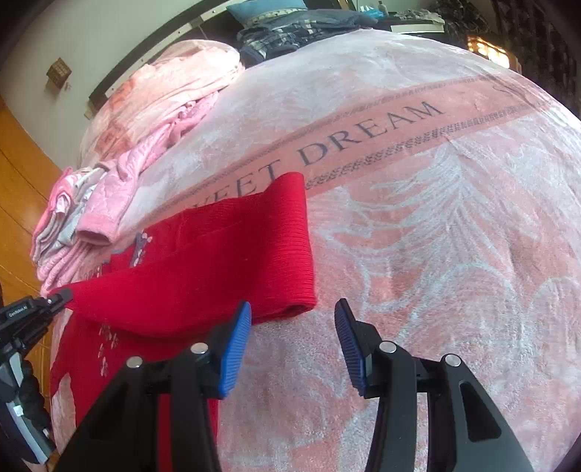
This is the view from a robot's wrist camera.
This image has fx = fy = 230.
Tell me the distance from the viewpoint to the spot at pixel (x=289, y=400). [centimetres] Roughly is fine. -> Somewhere near 13 centimeters.
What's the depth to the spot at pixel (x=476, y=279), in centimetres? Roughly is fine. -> 12 centimeters or so.
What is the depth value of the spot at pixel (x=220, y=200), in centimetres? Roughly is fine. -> That's 28 centimeters.
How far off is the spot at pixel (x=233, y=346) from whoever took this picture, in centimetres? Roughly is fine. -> Somewhere near 8 centimeters.
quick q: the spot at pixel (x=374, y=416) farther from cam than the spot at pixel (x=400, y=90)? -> no
